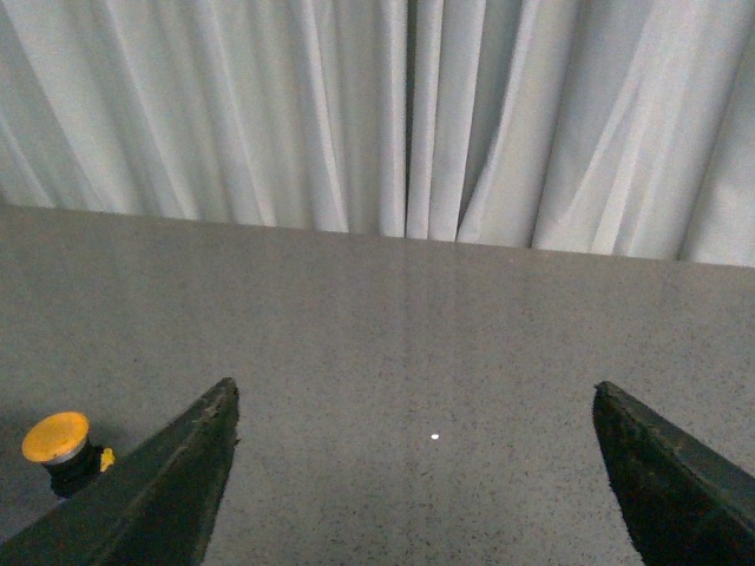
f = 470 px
Prompt: How much farther forward along the gripper's pointing direction is the yellow button near x=56, y=439 than the fingertips?
Response: 0.131 m in the pointing direction.

Prompt: Determine whether the yellow button near x=56, y=439 is positioned to the right of the gripper in the frame. Write 1 for yes and 0 for no.
Response: 0

Prompt: vertical gripper-frame offset to the yellow button near x=56, y=439?
Response: 0.161 m down relative to the gripper axis.

